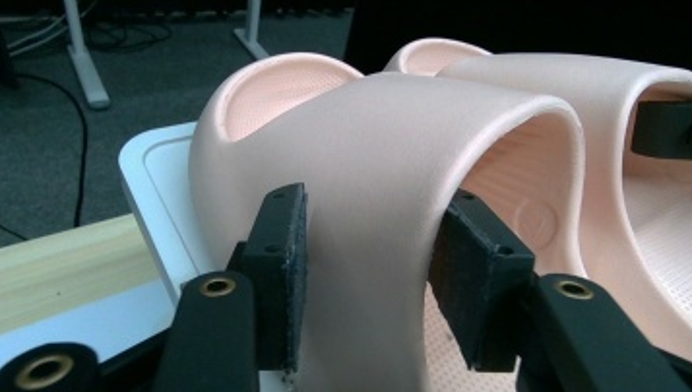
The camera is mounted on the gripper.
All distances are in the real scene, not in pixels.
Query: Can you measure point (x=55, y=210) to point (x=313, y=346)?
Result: My estimate is 132.2 cm.
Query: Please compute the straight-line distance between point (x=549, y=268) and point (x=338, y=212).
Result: approx 8.4 cm
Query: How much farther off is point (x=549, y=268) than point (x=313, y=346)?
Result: Point (x=549, y=268) sits 3.8 cm further back.
